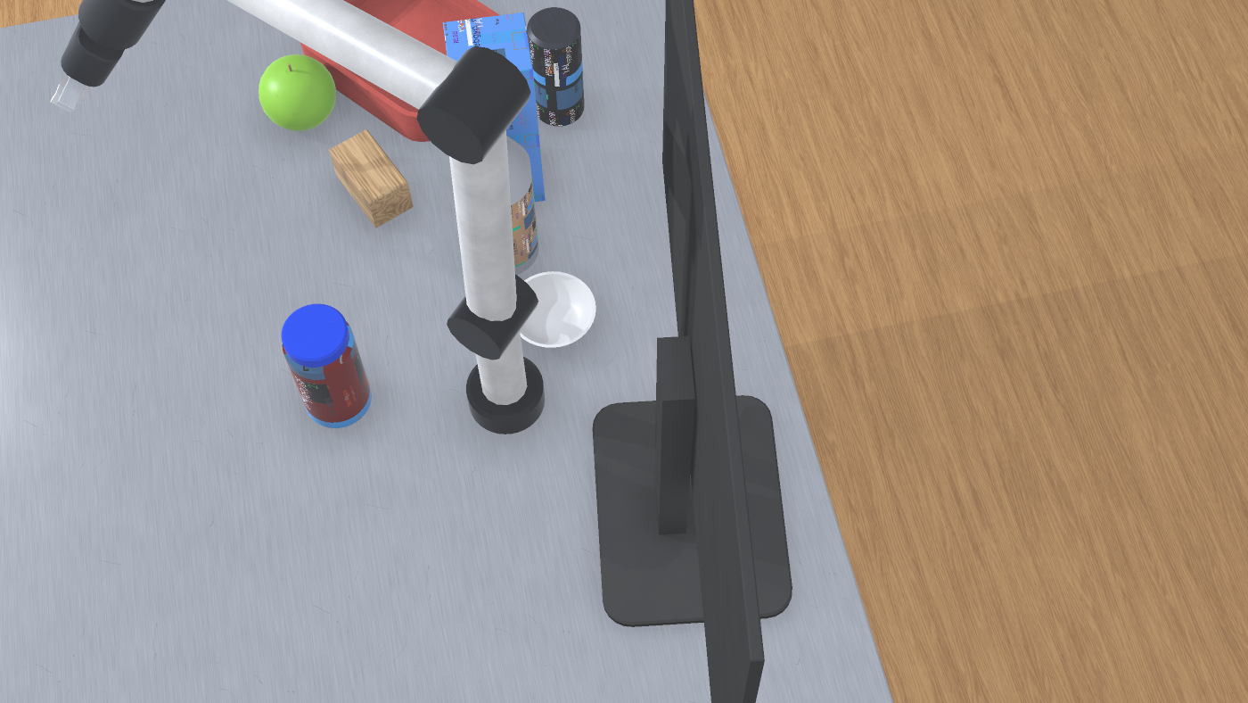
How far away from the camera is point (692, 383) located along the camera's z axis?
1237 millimetres

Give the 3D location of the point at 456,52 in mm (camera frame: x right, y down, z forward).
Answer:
(-153, -273, 1476)

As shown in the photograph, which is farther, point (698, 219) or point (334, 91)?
point (334, 91)

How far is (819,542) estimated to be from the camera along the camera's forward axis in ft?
4.83

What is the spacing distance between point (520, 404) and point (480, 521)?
11.4 cm

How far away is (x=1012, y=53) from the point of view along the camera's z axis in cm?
276.6

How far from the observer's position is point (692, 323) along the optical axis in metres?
1.24

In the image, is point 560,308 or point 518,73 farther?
point 560,308

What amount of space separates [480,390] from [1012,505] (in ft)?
3.69

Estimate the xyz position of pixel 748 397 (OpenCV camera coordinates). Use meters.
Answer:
(0.118, 0.044, 1.533)

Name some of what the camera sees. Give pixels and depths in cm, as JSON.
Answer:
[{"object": "monitor", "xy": [693, 435], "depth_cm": 129.6}, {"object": "jar", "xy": [326, 366], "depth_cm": 142.9}]

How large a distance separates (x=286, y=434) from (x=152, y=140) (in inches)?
15.10

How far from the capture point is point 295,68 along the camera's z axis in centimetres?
164.7

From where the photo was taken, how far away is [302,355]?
1415mm

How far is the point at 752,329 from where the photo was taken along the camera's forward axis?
5.183 ft

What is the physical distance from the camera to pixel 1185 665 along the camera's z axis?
225.0cm

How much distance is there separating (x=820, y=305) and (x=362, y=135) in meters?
1.07

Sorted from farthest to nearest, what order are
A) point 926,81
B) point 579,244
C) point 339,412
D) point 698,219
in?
1. point 926,81
2. point 579,244
3. point 339,412
4. point 698,219
